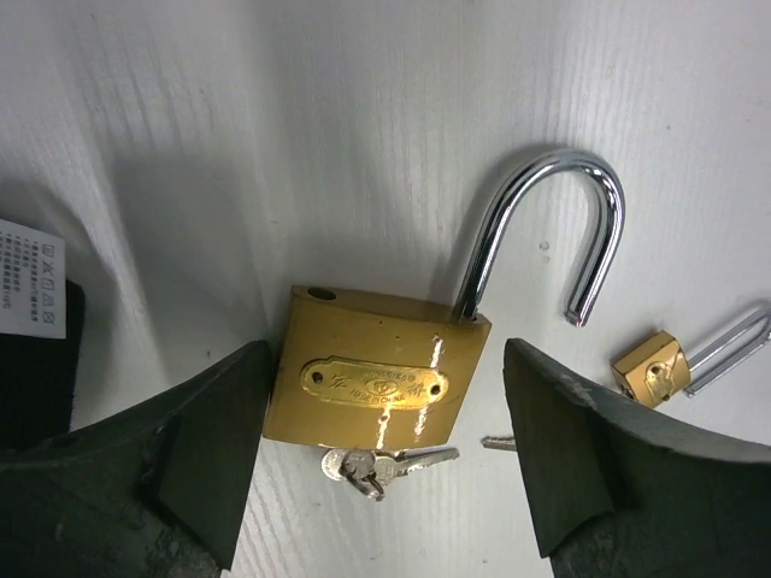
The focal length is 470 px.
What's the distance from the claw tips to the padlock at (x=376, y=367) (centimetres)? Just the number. 1.0
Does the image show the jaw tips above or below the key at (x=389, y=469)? above
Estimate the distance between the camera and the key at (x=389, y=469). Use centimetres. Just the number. 17.8
